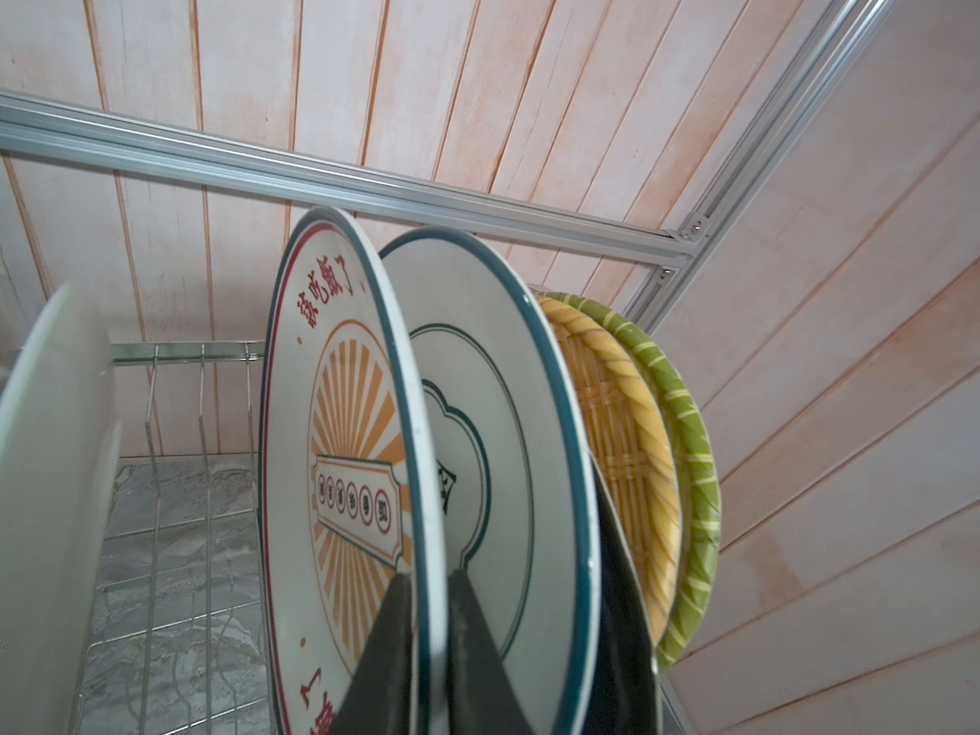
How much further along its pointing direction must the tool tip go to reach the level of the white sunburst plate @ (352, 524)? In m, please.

0.048 metres.

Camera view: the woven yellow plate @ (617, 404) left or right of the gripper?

Right.

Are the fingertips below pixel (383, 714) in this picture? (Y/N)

N.

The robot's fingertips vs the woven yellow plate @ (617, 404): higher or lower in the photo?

Lower.

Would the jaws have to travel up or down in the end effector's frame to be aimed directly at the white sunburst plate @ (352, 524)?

Down.

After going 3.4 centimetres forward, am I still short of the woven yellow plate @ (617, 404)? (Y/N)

Y.

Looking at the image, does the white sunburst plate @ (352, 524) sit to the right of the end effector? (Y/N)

N.

